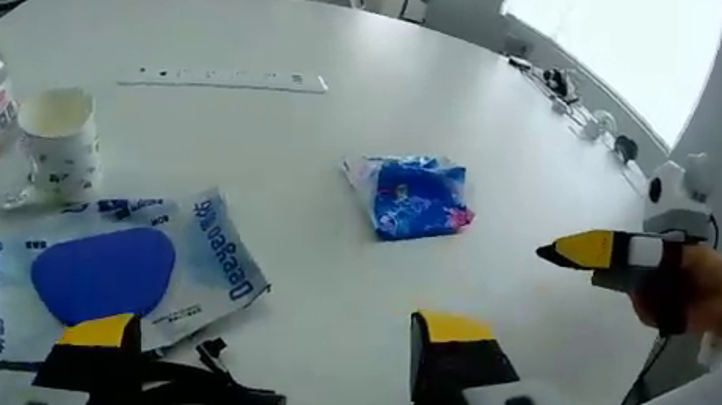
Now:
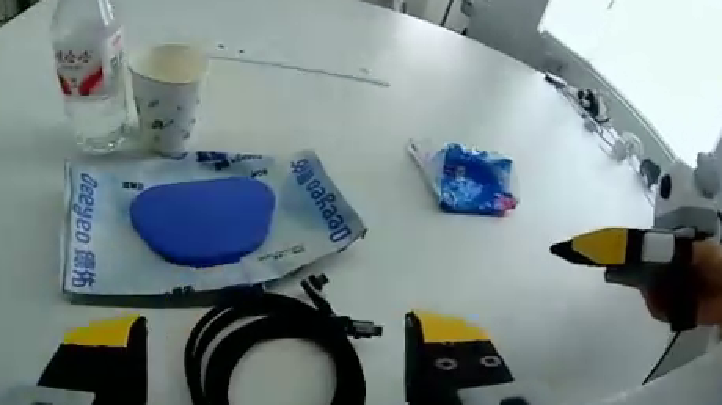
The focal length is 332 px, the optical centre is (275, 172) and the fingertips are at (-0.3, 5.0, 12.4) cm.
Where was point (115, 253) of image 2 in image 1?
[21, 318]
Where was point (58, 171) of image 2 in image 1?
out of view
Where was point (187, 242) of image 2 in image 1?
[85, 306]
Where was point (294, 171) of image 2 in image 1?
[197, 216]
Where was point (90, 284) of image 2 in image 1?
[0, 351]
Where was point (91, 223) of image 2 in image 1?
out of view
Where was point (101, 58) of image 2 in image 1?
out of view
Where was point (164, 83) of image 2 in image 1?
[46, 139]
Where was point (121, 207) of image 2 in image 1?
[25, 270]
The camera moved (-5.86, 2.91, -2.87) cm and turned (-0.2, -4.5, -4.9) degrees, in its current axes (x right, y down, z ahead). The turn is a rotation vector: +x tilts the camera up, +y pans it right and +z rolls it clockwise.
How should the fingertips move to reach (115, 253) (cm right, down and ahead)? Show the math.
Match in image 1: (21, 318)
Lens distortion: too large to triangulate
Depth by eye ≈ 20.1 cm
Right of the camera ≈ -10.8 cm
Down from the camera ≈ 5.5 cm
Offset = (right, down, depth) - fingertips = (-10.8, 5.5, 20.1) - (-0.3, 5.0, 12.4) = (-10.5, 0.5, 7.7) cm
Between the fingers? no
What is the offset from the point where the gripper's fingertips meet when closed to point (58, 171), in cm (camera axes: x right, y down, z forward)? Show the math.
Match in image 1: out of view, so can't triangulate
Depth by eye ≈ 24.8 cm
Right of the camera ≈ -19.2 cm
Down from the camera ≈ 0.0 cm
Offset = (right, down, depth) - fingertips = (-19.2, 0.0, 24.8) - (-0.3, 5.0, 12.4) = (-18.9, -5.0, 12.4) cm
Between the fingers? no
